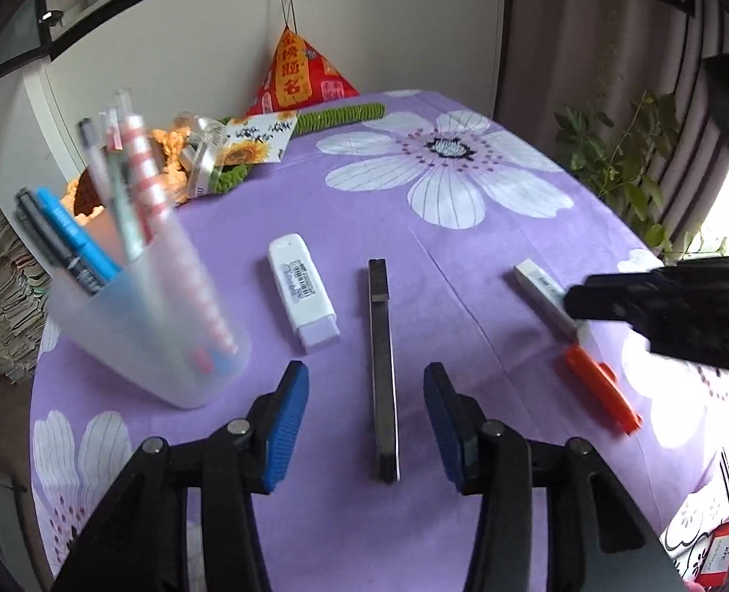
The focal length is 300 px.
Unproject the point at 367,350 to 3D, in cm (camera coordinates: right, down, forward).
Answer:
(0.2, 2.8, 15.5)

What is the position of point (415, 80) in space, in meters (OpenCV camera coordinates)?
(0.118, -0.512, 0.577)

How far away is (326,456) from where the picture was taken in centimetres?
12.4

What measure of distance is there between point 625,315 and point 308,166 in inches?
10.87

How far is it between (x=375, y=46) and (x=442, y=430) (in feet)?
2.286

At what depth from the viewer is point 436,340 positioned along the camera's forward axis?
0.156 m

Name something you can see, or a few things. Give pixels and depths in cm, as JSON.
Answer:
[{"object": "orange cutter", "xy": [600, 391], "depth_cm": 11.9}, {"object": "white eraser", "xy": [541, 292], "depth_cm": 15.6}, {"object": "black ruler-like strip", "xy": [383, 366], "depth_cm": 14.5}, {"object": "white correction tape", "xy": [304, 292], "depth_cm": 16.1}, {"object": "frosted pen cup", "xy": [151, 326], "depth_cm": 9.4}]

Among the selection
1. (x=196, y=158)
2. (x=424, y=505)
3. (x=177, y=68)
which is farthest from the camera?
(x=177, y=68)

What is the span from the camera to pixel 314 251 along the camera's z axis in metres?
0.201

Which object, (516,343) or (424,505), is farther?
(516,343)

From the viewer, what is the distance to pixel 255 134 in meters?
0.271

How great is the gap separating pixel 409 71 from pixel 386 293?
0.652 metres

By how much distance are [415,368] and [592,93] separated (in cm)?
76.0

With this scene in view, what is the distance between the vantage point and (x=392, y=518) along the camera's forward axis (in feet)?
0.344

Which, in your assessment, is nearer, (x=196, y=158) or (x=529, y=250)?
(x=529, y=250)

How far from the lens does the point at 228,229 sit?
0.731 feet

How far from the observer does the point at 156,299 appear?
92mm

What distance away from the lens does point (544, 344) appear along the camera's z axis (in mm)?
147
